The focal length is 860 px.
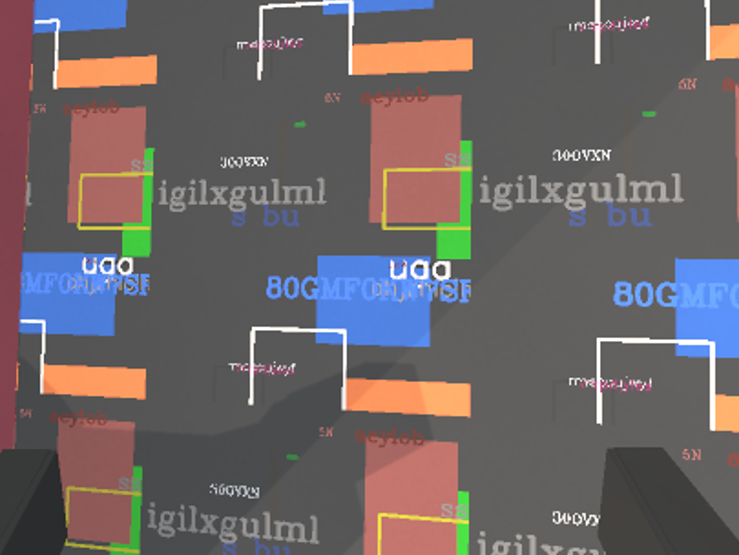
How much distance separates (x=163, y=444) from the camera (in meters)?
0.147

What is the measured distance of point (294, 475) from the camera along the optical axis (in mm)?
143

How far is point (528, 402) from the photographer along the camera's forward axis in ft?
0.447

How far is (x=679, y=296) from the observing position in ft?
0.435

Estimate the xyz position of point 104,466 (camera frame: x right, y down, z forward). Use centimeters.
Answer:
(-4.6, 3.3, 14.9)

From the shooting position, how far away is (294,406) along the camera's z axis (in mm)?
143

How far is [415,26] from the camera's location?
141mm

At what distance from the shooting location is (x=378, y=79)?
142mm

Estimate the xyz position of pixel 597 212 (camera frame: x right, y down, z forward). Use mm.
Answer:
(35, -10, 135)

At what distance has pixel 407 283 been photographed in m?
0.140
